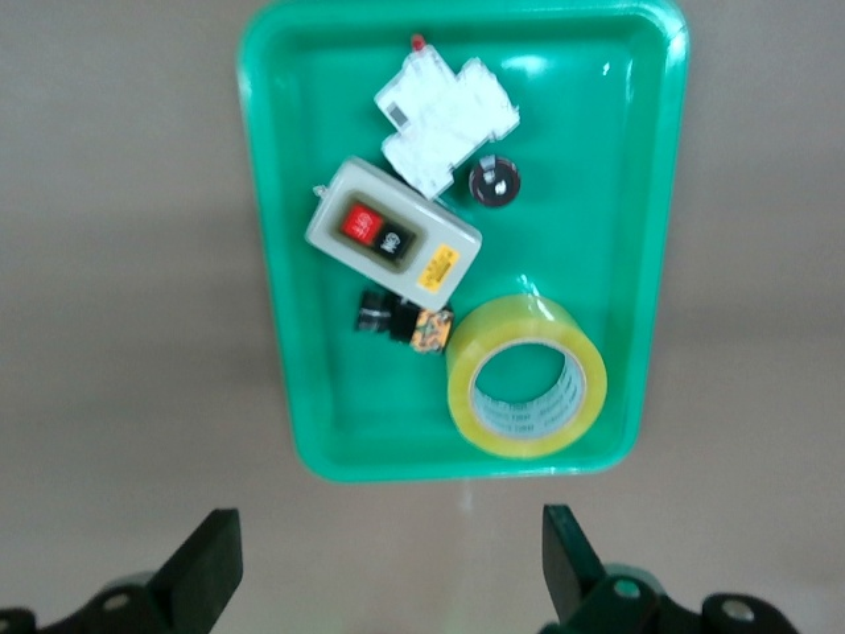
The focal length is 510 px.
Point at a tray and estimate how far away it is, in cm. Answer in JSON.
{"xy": [594, 71], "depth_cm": 31.7}
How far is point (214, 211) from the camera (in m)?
0.35
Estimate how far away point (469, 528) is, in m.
0.46
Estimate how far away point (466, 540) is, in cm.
46.6
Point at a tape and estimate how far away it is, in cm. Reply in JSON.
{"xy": [535, 428], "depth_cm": 38.0}
